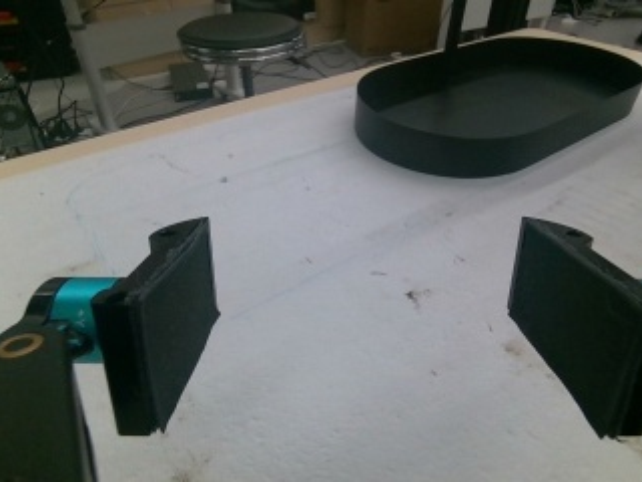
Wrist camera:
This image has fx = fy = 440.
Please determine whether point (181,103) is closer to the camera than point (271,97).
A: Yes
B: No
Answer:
B
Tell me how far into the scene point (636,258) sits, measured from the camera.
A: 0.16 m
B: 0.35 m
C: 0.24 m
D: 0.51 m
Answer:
C
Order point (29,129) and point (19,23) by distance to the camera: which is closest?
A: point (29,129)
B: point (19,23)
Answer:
A
